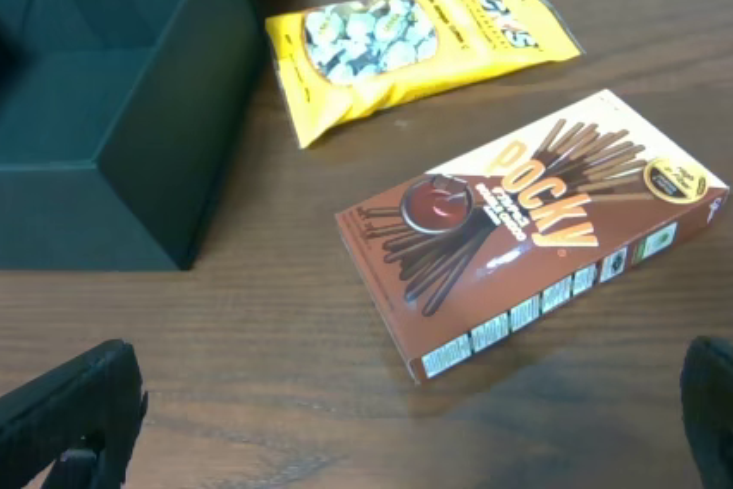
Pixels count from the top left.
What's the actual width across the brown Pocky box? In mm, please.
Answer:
That'd be about 78 mm.
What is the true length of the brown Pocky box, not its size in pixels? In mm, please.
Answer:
I make the brown Pocky box about 147 mm.
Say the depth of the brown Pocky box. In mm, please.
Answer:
Approximately 226 mm.
